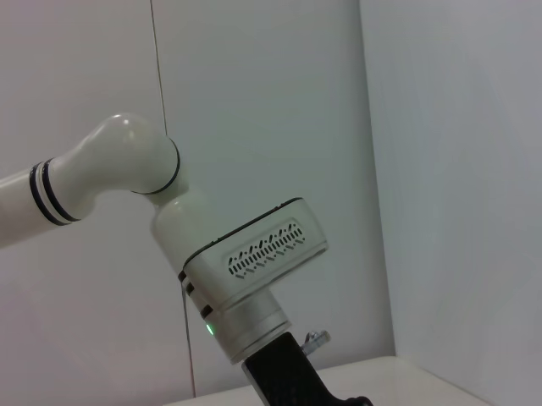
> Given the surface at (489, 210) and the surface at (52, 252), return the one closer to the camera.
surface at (489, 210)
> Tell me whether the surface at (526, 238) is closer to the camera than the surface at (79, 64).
Yes
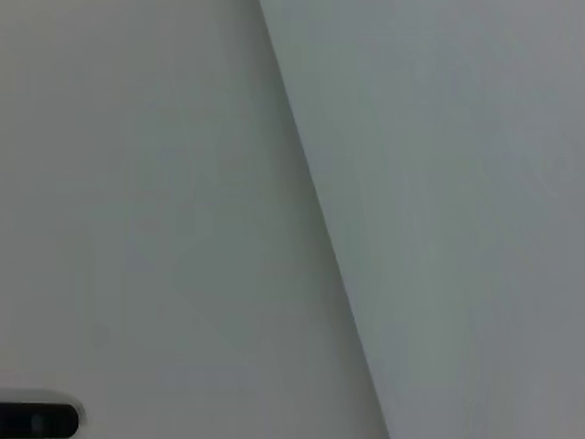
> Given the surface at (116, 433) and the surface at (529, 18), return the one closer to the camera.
surface at (529, 18)
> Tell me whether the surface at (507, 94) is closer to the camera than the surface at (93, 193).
Yes
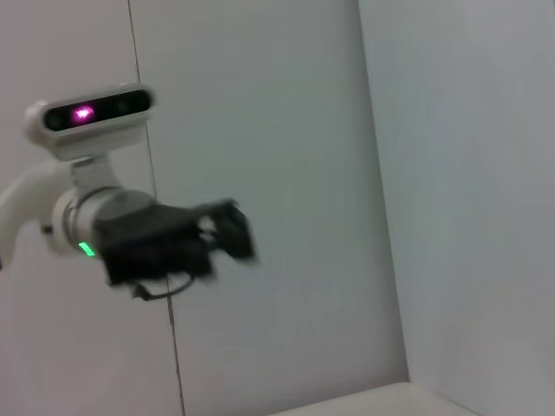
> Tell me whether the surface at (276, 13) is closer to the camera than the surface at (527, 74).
No
